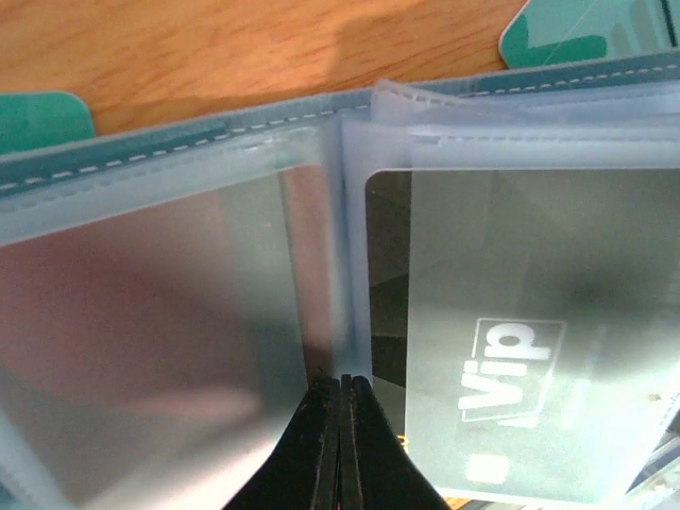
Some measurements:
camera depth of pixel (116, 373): 6.9cm
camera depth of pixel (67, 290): 6.1cm
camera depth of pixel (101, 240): 6.0cm
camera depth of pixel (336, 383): 8.6cm
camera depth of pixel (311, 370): 8.8cm
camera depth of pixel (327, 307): 8.2cm
